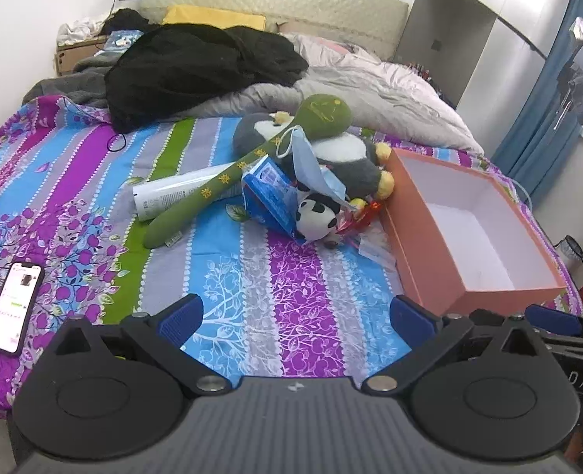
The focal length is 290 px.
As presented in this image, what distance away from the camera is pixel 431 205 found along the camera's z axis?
0.630m

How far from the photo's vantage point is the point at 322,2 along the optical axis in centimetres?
146.5

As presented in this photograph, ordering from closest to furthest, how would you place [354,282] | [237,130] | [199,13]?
[354,282]
[237,130]
[199,13]

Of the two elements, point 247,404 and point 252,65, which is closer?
point 247,404

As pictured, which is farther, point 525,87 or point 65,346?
point 525,87

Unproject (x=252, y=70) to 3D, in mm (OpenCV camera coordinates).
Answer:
(-105, -443, 677)

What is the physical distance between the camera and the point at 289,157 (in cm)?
51.1

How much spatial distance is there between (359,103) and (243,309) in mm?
646

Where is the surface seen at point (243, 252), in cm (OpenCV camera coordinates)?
(-7.3, 2.4, 43.5)

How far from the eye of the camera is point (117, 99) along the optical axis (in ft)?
1.811

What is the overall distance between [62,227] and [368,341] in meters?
0.513

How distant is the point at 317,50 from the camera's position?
104.7 cm

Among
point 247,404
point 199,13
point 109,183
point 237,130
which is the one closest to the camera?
point 247,404

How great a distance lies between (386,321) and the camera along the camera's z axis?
39.0 cm

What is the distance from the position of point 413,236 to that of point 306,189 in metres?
0.189

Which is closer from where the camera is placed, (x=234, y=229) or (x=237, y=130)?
(x=234, y=229)

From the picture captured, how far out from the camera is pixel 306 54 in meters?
0.987

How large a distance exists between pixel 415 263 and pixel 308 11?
1.887 m

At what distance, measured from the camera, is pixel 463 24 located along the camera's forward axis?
1429 mm

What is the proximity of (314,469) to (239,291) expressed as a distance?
362mm

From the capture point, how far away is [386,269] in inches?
18.44

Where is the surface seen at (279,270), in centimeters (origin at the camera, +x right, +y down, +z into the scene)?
(-1.7, 5.0, 42.7)

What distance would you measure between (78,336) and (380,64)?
149.4 centimetres
